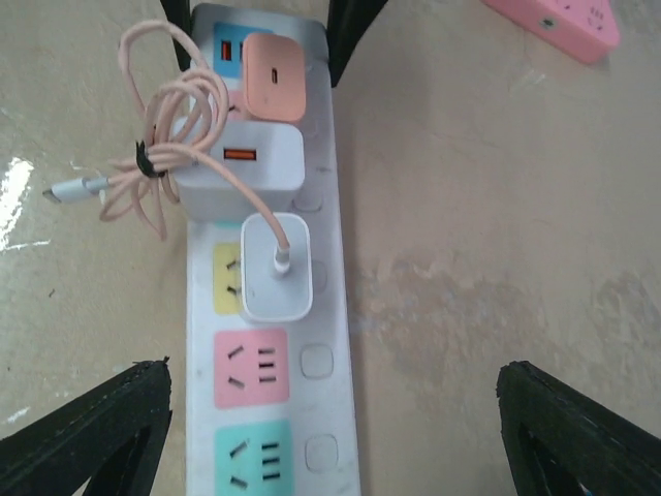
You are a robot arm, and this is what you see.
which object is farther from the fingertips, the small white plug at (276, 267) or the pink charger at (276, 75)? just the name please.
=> the pink charger
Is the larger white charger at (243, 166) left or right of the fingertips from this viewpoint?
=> left
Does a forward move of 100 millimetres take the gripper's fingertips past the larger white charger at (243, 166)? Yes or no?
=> yes
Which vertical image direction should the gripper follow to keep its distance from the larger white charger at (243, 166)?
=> down
